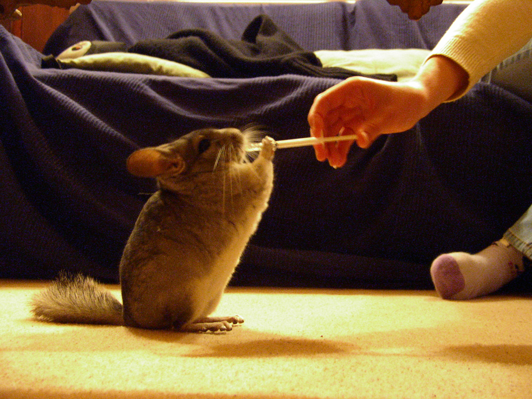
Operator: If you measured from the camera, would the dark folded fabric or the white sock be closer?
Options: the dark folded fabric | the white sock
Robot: the white sock
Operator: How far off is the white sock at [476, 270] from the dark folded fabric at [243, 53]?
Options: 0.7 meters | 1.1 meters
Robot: 0.7 meters
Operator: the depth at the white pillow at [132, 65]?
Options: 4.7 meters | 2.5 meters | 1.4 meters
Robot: 1.4 meters
